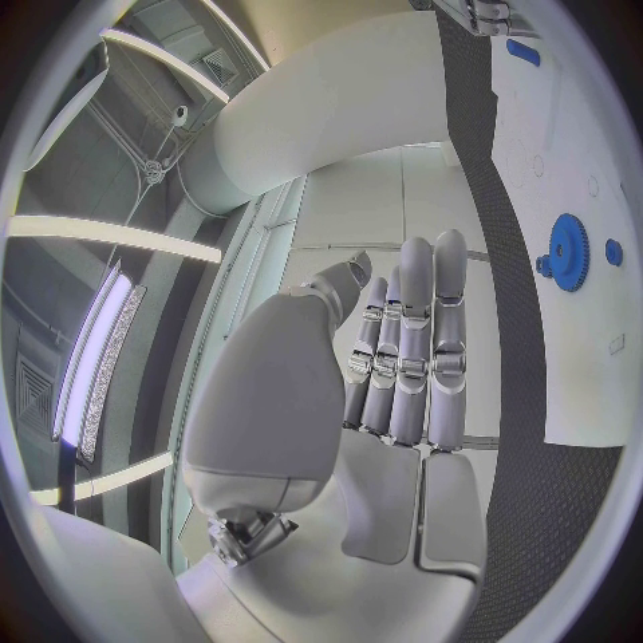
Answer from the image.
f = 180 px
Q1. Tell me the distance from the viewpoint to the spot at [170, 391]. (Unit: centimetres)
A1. 120.3 cm

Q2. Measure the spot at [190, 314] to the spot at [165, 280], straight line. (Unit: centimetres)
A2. 34.5 cm

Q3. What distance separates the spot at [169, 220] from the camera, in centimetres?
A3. 124.6 cm

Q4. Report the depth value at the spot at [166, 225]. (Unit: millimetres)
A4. 1228 mm

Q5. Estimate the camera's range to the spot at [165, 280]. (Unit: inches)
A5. 49.0 in

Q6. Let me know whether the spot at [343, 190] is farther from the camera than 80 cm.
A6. yes

